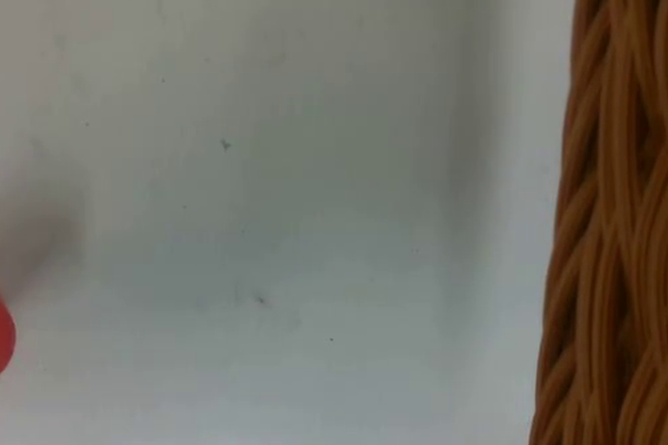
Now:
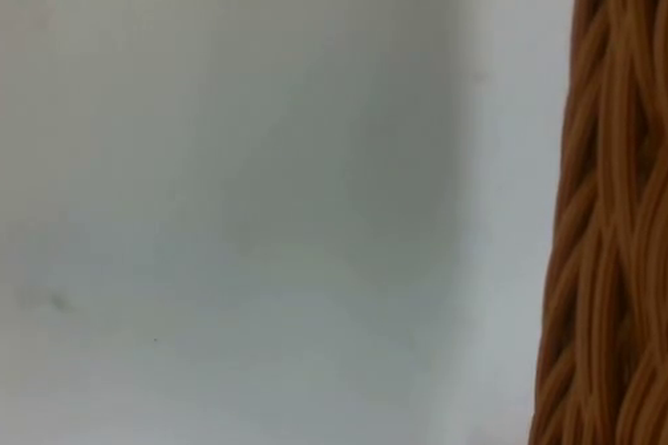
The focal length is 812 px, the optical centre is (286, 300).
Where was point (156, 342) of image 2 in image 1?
[330, 346]
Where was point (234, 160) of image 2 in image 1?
[410, 194]
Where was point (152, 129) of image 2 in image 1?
[348, 163]
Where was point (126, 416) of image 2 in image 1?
[299, 408]
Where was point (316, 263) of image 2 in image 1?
[467, 290]
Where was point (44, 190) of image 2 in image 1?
[259, 209]
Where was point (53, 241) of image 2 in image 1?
[261, 252]
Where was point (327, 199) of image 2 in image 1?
[482, 235]
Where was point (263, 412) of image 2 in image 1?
[409, 417]
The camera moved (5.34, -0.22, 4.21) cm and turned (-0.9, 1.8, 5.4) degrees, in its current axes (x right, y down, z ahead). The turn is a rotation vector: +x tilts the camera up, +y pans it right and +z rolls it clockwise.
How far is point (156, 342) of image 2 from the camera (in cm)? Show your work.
In image 1: (330, 346)
Lens distortion: small
Corrected for the turn = (330, 346) rotated by (0.9, -1.8, -5.4) degrees = (308, 330)
Disparity in x = 308 - 156 = 152 px
Pixels from centre = 308 - 286 = 22 px
Depth = (focal length × move right - pixels from centre × move ahead) / disparity = (812 × 5.34 - 22 × 4.21) / 152 = (4336.08 - 92.62) / 152 = 4243.46 / 152 = 27.9 cm
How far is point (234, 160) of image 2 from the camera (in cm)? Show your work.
In image 1: (410, 194)
Lens distortion: small
Corrected for the turn = (410, 194) rotated by (0.9, -1.8, -5.4) degrees = (373, 171)
Disparity in x = 373 - 234 = 139 px
Pixels from centre = 373 - 286 = 87 px
Depth = (focal length × move right - pixels from centre × move ahead) / disparity = (812 × 5.34 - 87 × 4.21) / 139 = (4336.08 - 366.27) / 139 = 3969.81 / 139 = 28.6 cm
